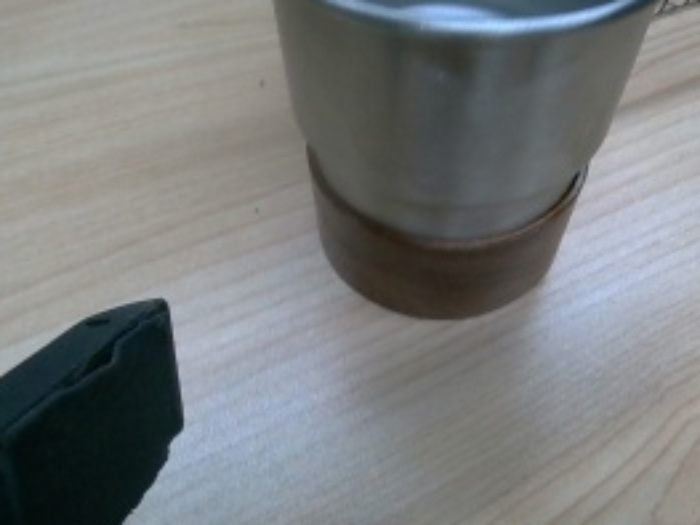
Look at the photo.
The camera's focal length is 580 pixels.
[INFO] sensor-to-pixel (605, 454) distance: 13 cm
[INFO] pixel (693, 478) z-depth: 12 cm
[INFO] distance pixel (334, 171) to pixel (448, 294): 4 cm
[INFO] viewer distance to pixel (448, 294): 14 cm
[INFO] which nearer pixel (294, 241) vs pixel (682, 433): pixel (682, 433)
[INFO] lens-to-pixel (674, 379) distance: 14 cm
